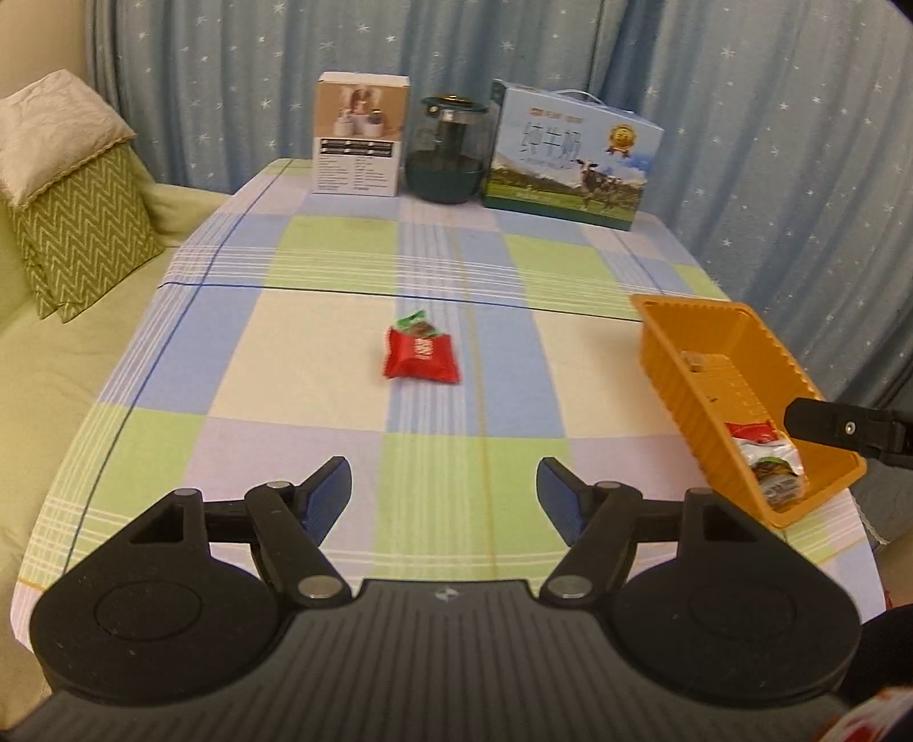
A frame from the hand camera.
<question>Would you say the red snack packet at x=420, y=351 is wider than 80 mm? Format: JSON</question>
<answer>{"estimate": false}</answer>
<question>Please tell me the depth of the orange tray at x=749, y=377 as seen from the camera. Measure in millimetres. Format: JSON</question>
<answer>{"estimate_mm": 432}</answer>
